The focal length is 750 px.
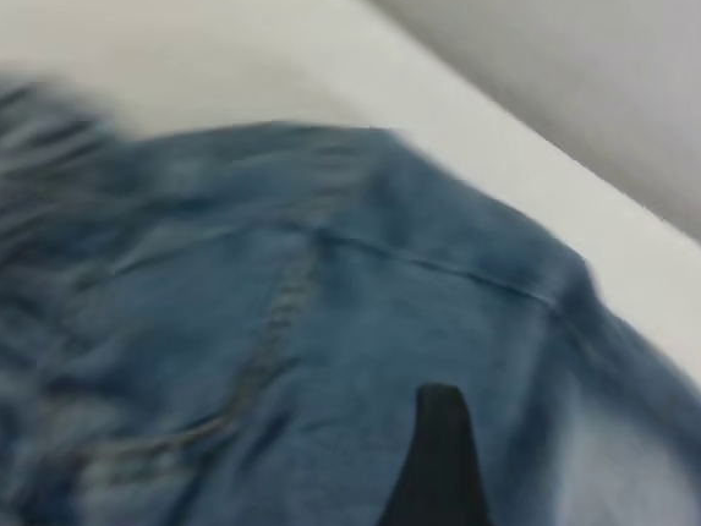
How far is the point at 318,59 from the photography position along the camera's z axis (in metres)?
0.355

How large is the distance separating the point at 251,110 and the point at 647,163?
1.041ft

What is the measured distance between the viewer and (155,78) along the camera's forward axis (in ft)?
0.994

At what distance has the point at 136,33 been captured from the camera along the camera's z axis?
30.3cm

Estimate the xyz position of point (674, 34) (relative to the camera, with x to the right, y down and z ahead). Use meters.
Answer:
(0.190, -0.134, 0.444)

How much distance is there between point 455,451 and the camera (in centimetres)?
10.1

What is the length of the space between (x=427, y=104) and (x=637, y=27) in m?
0.151

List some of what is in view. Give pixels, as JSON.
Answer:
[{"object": "denim", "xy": [326, 332]}]

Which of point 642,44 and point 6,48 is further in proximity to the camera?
point 642,44

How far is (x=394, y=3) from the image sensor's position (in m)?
0.438

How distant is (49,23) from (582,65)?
0.321 m

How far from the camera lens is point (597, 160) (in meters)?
0.520

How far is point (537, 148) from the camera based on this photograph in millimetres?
438

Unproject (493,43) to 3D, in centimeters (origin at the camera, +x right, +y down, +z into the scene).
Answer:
(8.9, -13.7, 46.8)

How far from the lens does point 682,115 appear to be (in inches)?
19.21

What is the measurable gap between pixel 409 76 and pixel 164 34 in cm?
13.2
